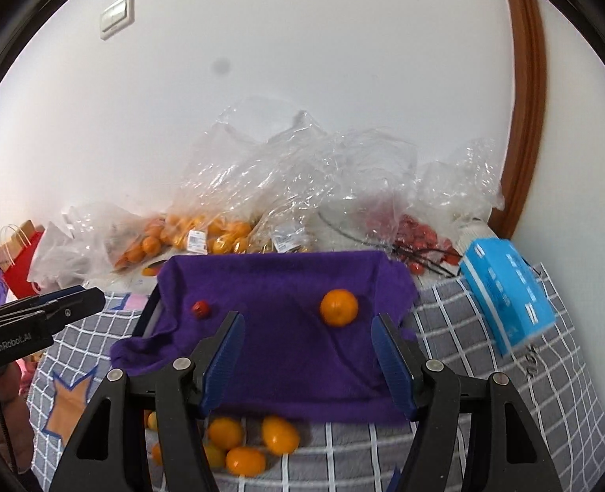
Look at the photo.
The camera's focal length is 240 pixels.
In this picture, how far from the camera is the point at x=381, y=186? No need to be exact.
Approx. 262 millimetres.
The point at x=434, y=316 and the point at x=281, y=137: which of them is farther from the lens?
The point at x=281, y=137.
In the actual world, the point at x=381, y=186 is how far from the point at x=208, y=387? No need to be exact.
Approx. 258 millimetres.
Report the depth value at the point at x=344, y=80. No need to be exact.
Approx. 322 millimetres.
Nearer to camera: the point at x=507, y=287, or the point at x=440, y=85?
The point at x=507, y=287.
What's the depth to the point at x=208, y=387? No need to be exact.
Approx. 63 millimetres.
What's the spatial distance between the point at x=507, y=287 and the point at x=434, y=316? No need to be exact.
Approx. 102 millimetres.
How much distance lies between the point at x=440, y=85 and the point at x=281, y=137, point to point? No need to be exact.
Approx. 300 millimetres.
